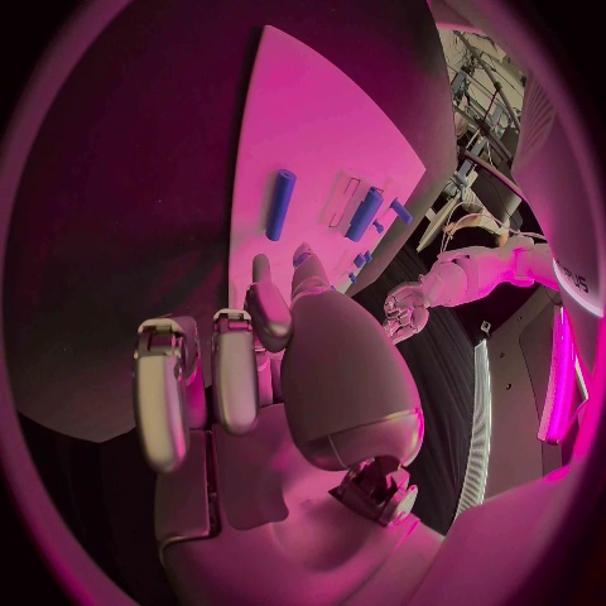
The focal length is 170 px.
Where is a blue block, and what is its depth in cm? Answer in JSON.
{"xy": [284, 182], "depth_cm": 11.2}
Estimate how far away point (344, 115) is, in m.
0.108
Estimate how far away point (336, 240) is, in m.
0.252
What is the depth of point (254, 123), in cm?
8.2
